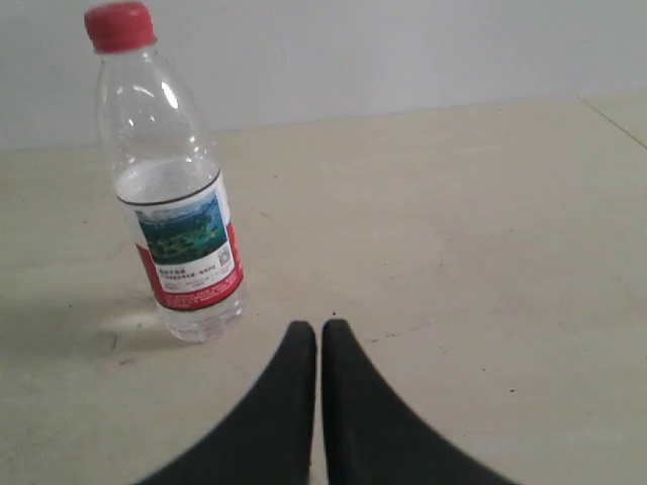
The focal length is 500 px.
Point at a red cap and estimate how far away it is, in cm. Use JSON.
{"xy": [117, 27], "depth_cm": 24.8}
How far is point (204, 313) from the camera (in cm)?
34.5
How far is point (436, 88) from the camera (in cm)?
65.4
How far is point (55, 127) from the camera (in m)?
0.655
